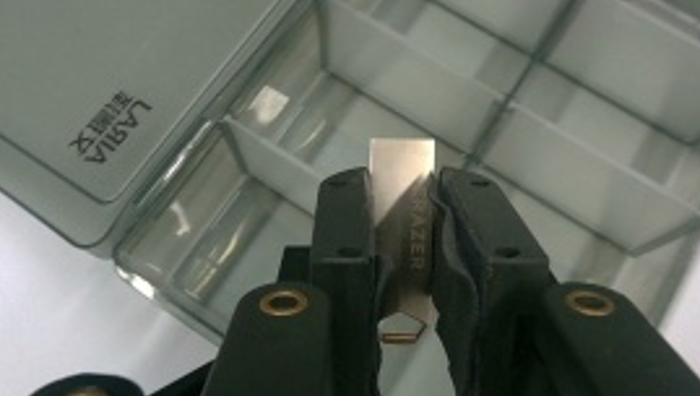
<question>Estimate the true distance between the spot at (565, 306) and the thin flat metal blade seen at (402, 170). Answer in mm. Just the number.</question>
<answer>36</answer>
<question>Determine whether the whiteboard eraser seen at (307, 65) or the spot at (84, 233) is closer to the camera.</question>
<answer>no whiteboard eraser in view</answer>
